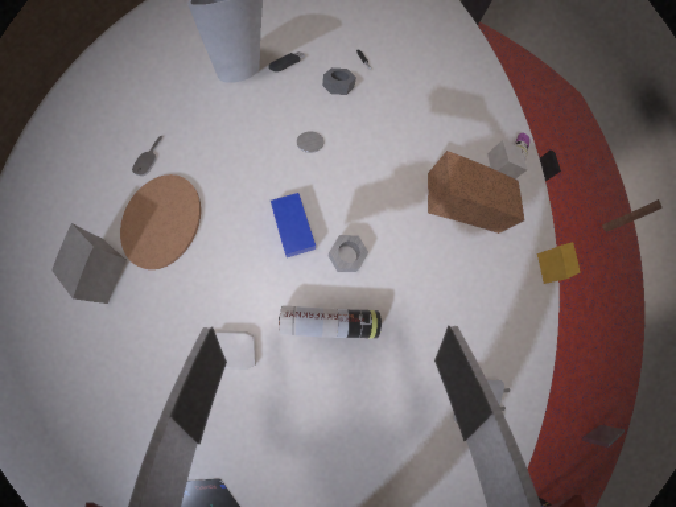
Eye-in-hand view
Input: How far is the plug at [238, 349] from me, looking through this camera in centimeters? Return JSON.
Output: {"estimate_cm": 16.2}
Input: what depth is the cube at [87, 266] at
(Unit: centimeters) Return JSON.
Output: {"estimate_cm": 12.3}
Input: Straight-line distance, the plug at [238, 349] to the box at [474, 194] in centimeters? Return JSON.
Output: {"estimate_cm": 22.1}
Input: Give me the depth of the nut at [350, 243]. (Unit: centimeters) Return JSON.
Output: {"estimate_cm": 19.1}
Input: How far is the surface at [242, 423] located from the coaster at [160, 222] in centimeters? Return JSON.
Output: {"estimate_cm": 18.1}
Input: Judging by depth only, is the surface at [173, 284] nearer to the viewer than the coin at [309, 141]? Return JSON.
Output: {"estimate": true}
Input: How far does the box at [474, 194] lie from the point of view of this shot in centimeters? Return JSON.
Output: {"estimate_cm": 18.1}
